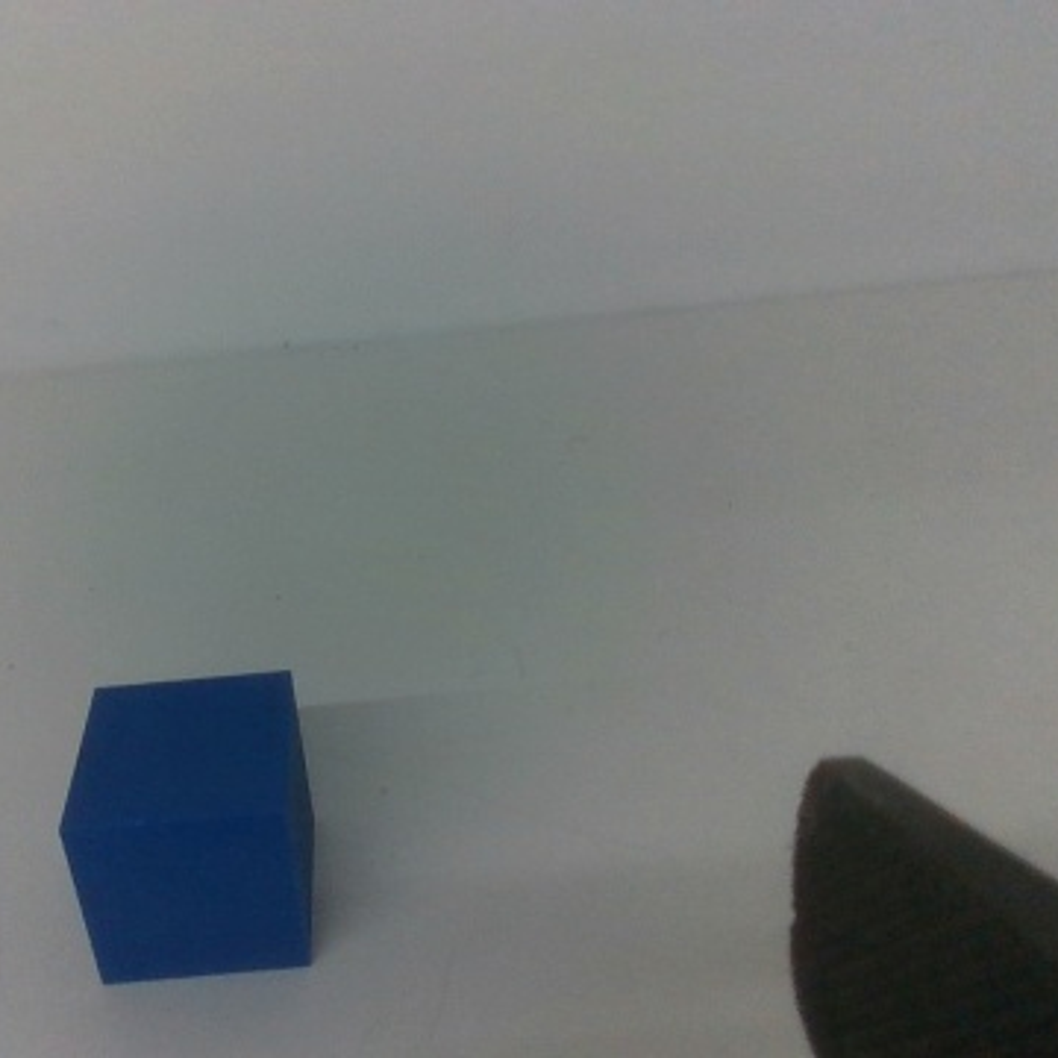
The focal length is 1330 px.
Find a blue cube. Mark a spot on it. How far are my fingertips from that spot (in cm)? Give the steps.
Where the fingertips would meet: at (390, 876), depth ≈ 11.9 cm
Blue cube: at (192, 824), depth ≈ 28.7 cm
Ahead = object depth - fingertip depth = 28.7 - 11.9 = 16.8 cm
Right of the fingertips ≈ -3.7 cm
Down from the fingertips ≈ 3.2 cm
Straight-line distance = sqrt(ahead^2 + right^2 + down^2) = sqrt(16.8^2 + (-3.7)^2 + 3.2^2) = 17.5 cm
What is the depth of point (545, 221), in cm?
59.5
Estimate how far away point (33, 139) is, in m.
0.57
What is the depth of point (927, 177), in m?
0.59
